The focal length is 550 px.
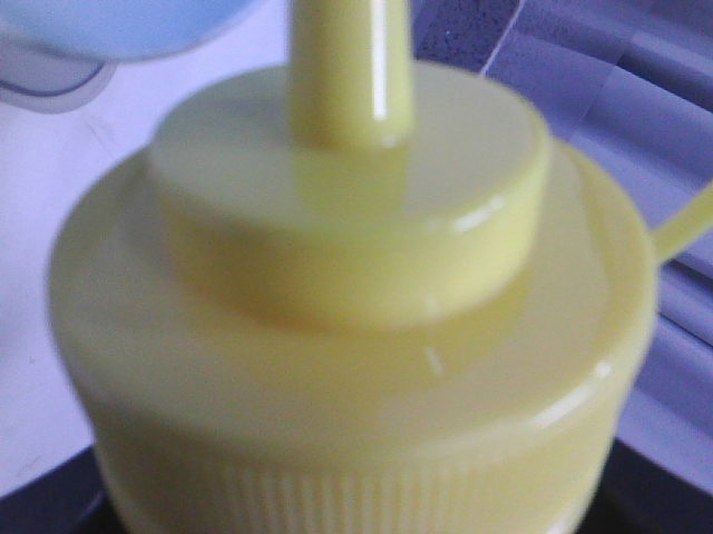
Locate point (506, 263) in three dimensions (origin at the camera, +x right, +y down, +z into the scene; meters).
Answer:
(0.018, 0.001, 0.065)

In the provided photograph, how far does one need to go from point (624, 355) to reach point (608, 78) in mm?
909

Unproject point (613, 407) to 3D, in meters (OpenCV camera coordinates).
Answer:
(0.029, 0.017, 0.061)

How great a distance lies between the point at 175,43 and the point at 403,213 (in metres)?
0.05

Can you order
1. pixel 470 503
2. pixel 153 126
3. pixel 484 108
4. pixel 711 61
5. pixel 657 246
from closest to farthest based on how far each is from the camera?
pixel 470 503, pixel 484 108, pixel 657 246, pixel 153 126, pixel 711 61

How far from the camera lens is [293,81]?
0.07 meters

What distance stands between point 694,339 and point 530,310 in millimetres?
898

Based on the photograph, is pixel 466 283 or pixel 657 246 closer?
pixel 466 283

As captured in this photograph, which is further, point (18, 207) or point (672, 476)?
point (18, 207)

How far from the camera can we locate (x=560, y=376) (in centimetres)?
5.7

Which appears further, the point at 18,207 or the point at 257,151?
the point at 18,207

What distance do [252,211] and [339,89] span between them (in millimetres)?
18

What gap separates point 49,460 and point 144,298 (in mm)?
322

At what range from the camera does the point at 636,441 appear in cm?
88.7

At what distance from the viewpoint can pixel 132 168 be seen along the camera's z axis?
0.08 metres

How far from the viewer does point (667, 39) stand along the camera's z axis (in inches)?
32.94

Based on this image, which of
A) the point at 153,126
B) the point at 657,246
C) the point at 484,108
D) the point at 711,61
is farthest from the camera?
the point at 711,61

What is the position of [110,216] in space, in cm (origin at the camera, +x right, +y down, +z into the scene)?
(-3.2, -0.5, 7.2)

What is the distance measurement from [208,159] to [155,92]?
0.676 feet

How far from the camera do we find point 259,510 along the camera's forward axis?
2.19 inches

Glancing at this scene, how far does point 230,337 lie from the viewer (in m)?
0.06

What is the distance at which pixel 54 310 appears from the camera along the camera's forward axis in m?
0.06

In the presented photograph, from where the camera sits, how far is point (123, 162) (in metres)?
0.08
